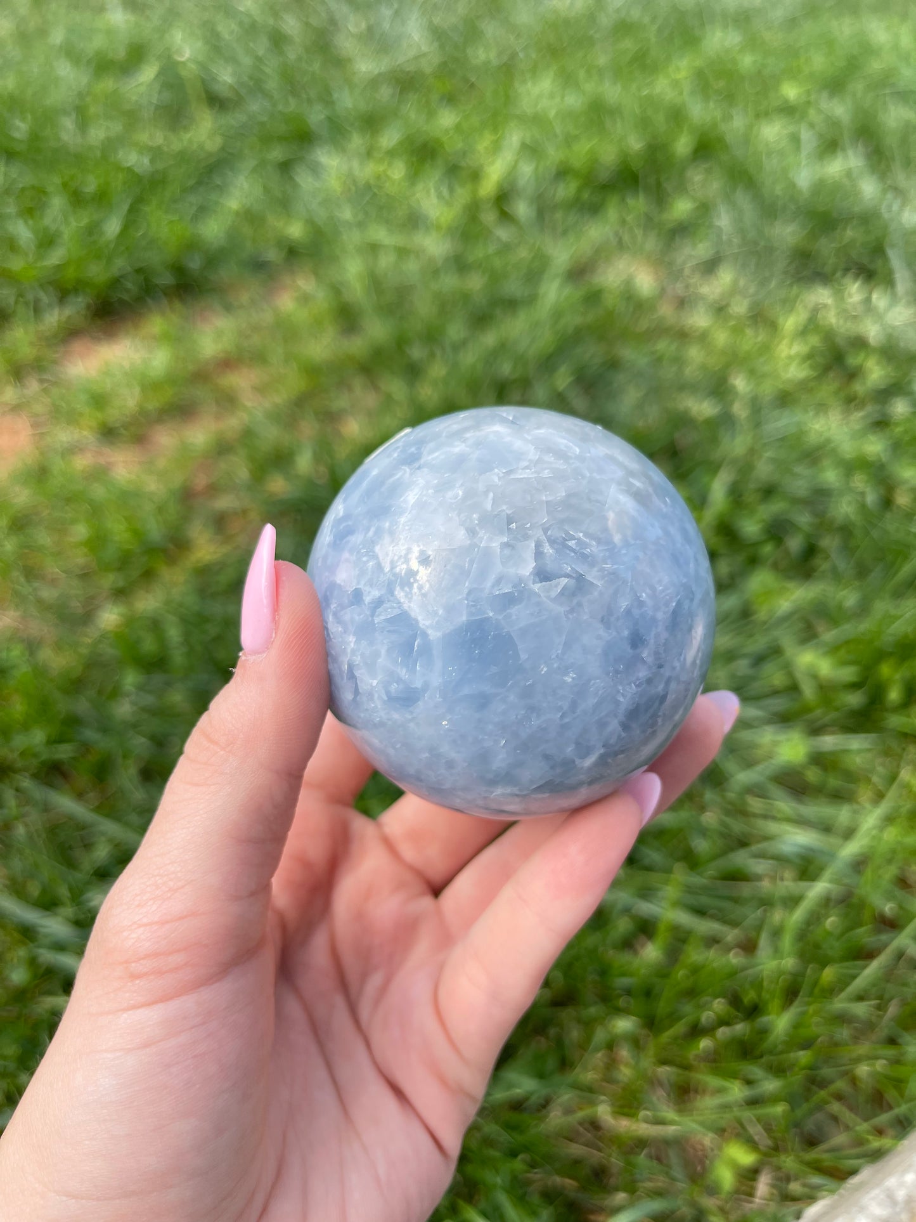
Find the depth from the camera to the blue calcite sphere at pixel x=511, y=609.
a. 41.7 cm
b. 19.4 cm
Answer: b
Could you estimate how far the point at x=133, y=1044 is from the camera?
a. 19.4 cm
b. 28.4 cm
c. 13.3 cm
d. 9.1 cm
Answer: a
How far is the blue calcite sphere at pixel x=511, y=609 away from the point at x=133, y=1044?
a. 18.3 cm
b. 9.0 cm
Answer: b
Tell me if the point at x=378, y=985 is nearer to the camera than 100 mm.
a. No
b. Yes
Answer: a
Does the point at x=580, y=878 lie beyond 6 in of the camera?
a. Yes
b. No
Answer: a
